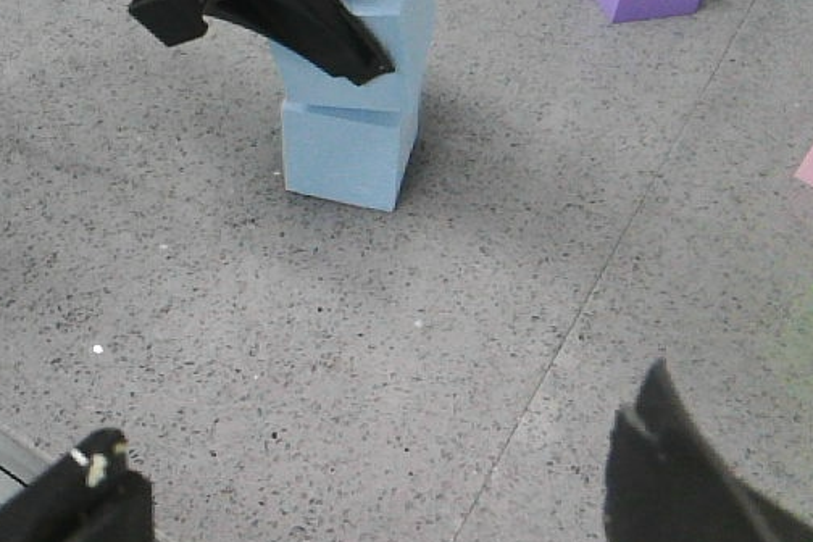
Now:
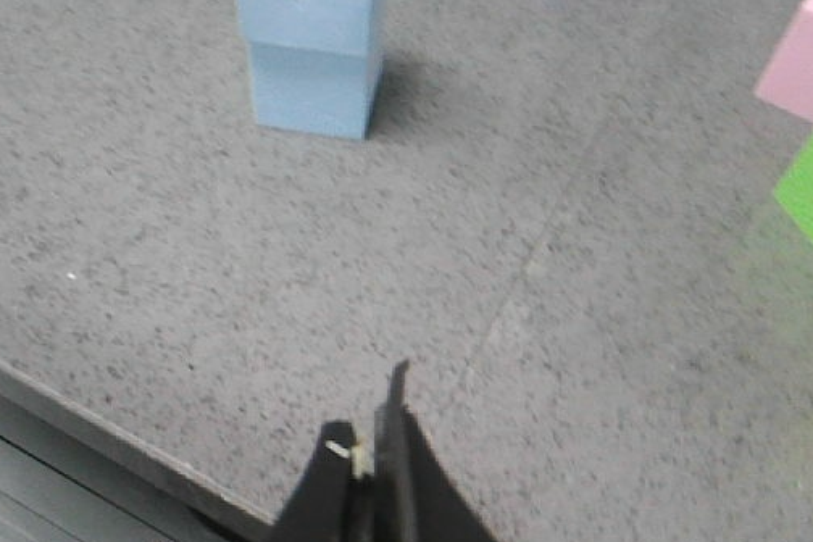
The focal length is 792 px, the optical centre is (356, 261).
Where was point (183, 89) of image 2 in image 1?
[214, 152]
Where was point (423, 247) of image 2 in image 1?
[451, 332]
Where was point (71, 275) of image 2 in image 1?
[97, 348]
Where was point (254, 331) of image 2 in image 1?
[277, 417]
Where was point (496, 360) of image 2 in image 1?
[522, 459]
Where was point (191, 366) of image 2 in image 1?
[213, 453]
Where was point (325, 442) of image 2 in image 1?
on the gripper
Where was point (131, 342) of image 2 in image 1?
[154, 424]
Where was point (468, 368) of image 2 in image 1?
[494, 469]
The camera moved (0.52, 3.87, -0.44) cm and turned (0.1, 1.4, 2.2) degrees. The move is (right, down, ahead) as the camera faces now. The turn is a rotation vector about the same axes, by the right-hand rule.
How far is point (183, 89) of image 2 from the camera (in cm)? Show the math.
Same point in image 1: (214, 152)
Lens distortion: small
With the camera's turn undone = (214, 152) rotated by (-0.1, -1.4, -2.2) degrees = (190, 159)
Shift in y = 159 - 89 = 70 px
Pixels from centre = 159 - 261 = -102 px
Depth = (focal length * move down - pixels from centre * move ahead) / shift = (792 * 3.87 - (-102) * (-0.44)) / 70 = (3065.04 - 44.88) / 70 = 3020.16 / 70 = 43.1 cm
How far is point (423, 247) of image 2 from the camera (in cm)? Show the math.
Same point in image 1: (451, 332)
Lens distortion: small
With the camera's turn undone = (451, 332) rotated by (-0.1, -1.4, -2.2) degrees = (434, 330)
Shift in y = 330 - 247 = 83 px
Pixels from centre = 330 - 261 = 69 px
Depth = (focal length * move down - pixels from centre * move ahead) / shift = (792 * 3.87 - 69 * (-0.44)) / 83 = (3065.04 - (-30.36)) / 83 = 3095.4 / 83 = 37.3 cm
